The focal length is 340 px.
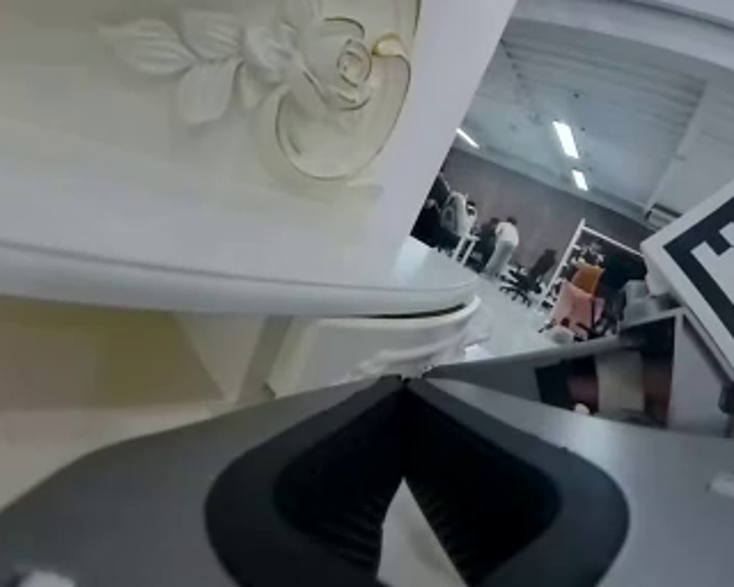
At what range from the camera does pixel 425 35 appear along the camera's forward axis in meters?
0.263

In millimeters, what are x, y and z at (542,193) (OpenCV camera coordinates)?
(2487, -1347, 4362)

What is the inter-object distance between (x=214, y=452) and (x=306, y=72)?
0.673 feet

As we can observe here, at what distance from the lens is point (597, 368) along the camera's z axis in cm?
13.2

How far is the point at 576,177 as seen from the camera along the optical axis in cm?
400.3

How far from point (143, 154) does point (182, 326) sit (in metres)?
0.102

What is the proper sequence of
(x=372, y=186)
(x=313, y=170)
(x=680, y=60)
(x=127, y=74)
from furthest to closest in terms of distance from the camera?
(x=680, y=60) > (x=372, y=186) > (x=313, y=170) > (x=127, y=74)

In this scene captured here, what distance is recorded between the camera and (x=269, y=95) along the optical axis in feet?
0.627

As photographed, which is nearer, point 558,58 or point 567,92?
point 558,58

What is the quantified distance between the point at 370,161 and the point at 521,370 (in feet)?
0.688

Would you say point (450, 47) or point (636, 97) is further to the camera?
point (636, 97)

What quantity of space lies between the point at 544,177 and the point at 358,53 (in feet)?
16.338

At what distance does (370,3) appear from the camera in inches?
7.55

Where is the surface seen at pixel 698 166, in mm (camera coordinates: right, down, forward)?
(3478, -1164, 2521)

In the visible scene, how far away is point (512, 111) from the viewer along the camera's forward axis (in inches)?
137.53

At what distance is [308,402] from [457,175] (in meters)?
5.338

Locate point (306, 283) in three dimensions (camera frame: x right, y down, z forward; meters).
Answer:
(-0.022, -0.003, 0.127)

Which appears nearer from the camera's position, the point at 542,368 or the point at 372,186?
the point at 542,368

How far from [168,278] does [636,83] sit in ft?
11.664

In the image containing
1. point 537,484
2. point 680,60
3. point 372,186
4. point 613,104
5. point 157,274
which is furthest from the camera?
point 613,104

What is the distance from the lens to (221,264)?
10.6cm

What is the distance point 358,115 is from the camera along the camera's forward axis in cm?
24.4

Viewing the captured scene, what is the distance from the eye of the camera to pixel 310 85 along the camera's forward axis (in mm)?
189
